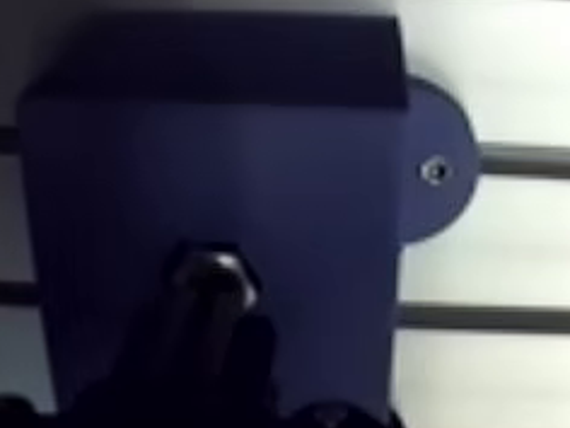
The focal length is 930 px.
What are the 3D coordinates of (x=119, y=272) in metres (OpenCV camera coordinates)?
(-0.033, 0.011, 0.184)

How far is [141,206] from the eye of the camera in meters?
0.177

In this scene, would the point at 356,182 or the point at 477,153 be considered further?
the point at 477,153

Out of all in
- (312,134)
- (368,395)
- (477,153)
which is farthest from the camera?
(477,153)

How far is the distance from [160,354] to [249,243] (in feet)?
0.106

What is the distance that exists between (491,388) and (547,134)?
0.084m

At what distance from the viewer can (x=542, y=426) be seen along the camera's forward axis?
0.915 feet

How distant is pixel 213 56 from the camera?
19.2cm

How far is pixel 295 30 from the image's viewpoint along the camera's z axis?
0.209 metres

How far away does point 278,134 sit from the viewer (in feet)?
0.553

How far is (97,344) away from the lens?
0.192 meters

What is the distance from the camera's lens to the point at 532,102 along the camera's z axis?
23.2cm

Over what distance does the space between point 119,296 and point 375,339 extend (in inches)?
2.07

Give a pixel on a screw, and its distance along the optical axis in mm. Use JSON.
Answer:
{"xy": [435, 168], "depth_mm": 236}

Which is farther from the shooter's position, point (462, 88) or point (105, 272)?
point (462, 88)

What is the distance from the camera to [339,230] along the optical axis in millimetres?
175

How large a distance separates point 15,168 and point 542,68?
146 mm

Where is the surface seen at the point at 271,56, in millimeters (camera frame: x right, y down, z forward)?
(-3, -33, 191)
